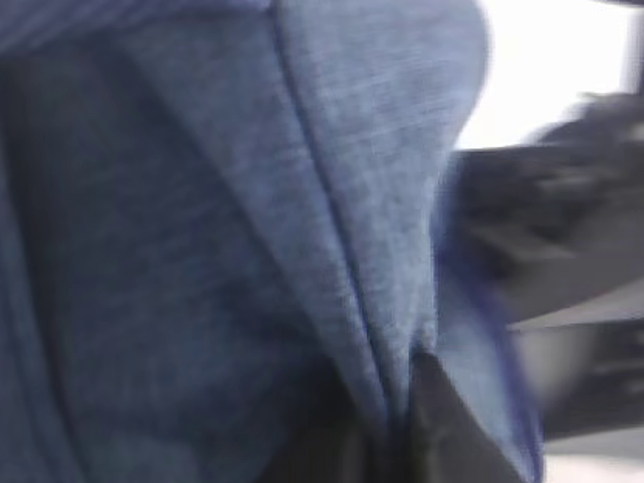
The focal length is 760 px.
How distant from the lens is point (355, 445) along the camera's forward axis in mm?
90

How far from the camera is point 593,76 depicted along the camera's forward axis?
58.7 centimetres

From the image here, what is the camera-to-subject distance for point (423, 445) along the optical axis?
0.294 feet

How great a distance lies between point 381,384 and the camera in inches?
3.71

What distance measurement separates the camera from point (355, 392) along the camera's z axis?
0.095 metres

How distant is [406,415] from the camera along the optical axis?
3.84 inches

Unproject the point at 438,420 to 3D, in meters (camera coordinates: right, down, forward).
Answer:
(0.015, 0.022, 0.095)

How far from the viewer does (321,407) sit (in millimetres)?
99

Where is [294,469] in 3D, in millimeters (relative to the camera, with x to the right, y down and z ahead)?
(-3, 25, 85)

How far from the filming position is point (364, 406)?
9.8 centimetres

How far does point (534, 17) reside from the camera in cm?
53.1
